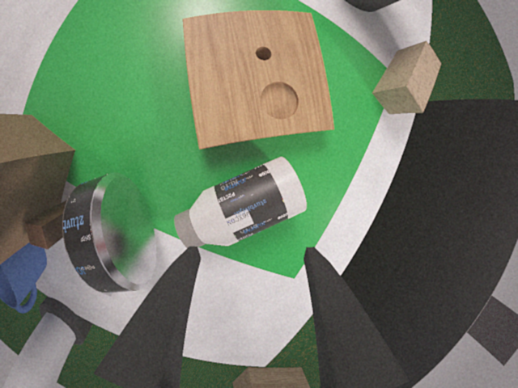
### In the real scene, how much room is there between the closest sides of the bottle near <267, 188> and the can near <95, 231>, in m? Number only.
0.028

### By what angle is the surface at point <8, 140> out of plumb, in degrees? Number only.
0

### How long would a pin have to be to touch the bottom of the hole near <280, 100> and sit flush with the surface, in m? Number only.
0.005

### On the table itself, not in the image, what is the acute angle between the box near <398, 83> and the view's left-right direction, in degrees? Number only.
54

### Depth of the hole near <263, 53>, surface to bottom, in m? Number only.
0.021

